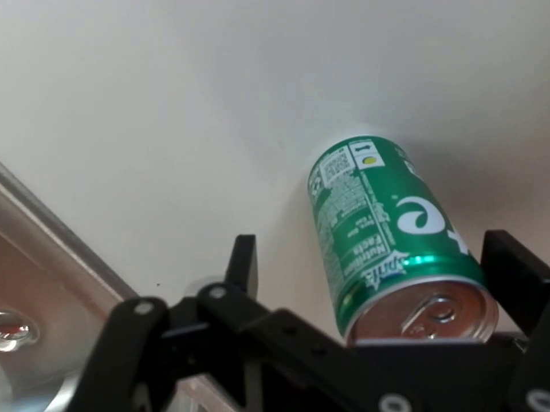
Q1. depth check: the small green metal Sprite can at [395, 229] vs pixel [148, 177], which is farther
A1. pixel [148, 177]

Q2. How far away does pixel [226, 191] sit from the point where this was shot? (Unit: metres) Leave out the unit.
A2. 0.213

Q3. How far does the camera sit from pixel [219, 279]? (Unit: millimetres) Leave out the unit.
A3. 247

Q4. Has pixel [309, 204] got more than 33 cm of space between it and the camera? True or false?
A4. False.

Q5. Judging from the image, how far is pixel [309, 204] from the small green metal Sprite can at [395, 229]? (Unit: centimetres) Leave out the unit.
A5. 7.8

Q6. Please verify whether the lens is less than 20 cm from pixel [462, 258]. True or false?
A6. True.

